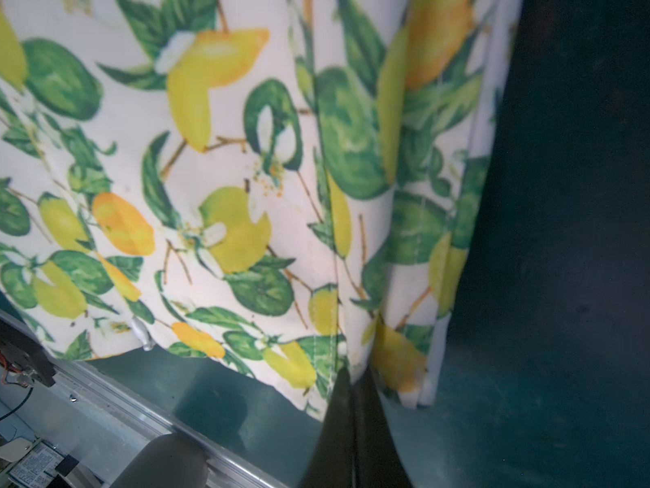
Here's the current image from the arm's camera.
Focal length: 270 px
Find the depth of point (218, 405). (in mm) The depth is 191 mm.
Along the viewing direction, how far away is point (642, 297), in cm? Looks like 6.0 cm.
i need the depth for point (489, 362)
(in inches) Approximately 3.4 in.
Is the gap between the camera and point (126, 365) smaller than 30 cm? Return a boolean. true
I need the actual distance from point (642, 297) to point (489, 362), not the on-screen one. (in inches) Best guess: 1.6 in.
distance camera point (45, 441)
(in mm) 658 mm from the camera.
